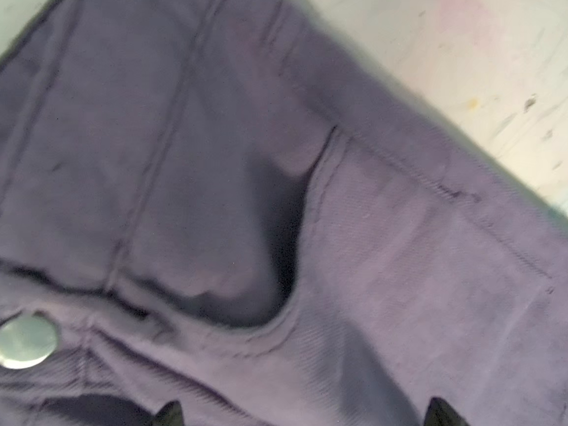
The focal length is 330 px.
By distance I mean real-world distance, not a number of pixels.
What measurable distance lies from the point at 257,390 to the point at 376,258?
0.258 ft

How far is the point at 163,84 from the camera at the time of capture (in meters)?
0.12

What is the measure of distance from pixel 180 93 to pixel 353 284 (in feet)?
0.36

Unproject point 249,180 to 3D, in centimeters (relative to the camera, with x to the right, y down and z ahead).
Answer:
(-1.4, -1.2, 13.6)

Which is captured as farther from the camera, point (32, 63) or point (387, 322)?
point (387, 322)

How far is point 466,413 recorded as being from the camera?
0.20m

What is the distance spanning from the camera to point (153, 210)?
12.1cm

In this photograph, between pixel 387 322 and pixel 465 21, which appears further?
pixel 387 322

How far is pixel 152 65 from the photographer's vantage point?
0.387ft

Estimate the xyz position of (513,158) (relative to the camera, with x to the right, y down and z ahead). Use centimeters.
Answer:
(12.0, -2.7, 16.6)

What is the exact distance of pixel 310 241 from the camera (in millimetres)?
149

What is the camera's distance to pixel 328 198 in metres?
0.15

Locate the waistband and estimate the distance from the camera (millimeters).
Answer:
[72, 104], 114 millimeters

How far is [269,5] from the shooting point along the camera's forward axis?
129 millimetres

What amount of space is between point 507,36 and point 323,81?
3.66 inches

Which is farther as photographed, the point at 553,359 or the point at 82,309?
the point at 553,359

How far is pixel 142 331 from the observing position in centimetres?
12.2
